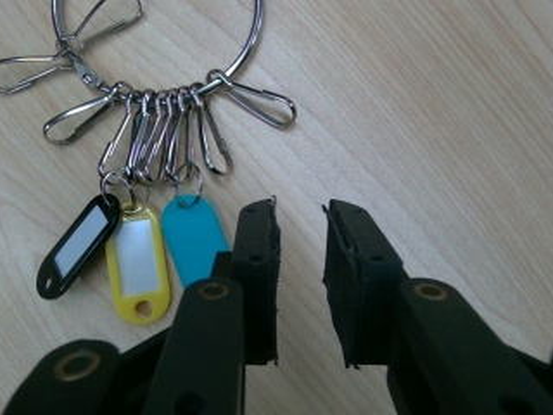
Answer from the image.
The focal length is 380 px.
Prompt: Work out how far the spot at [242, 44] is from the camera's viewpoint. No need to be exact.
Response: Close to 15 cm.

Prompt: Work out how far the spot at [346, 173] is from the camera's viewpoint. No need to be exact.
Response: Close to 15 cm.

Prompt: Work out how far the spot at [294, 386] is from the camera's viewpoint. No need to be exact.
Response: Close to 15 cm.

Prompt: Work out how far the spot at [156, 111] is from the camera's viewpoint. No need to be exact.
Response: Close to 15 cm.

